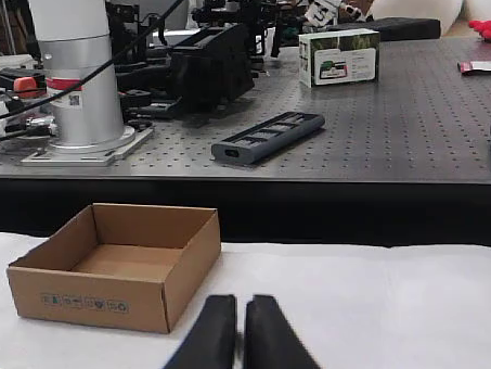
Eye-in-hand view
the cardboard box at pixel (125, 265) - width	6.8 in
depth of the cardboard box at pixel (125, 265)	21.9 in
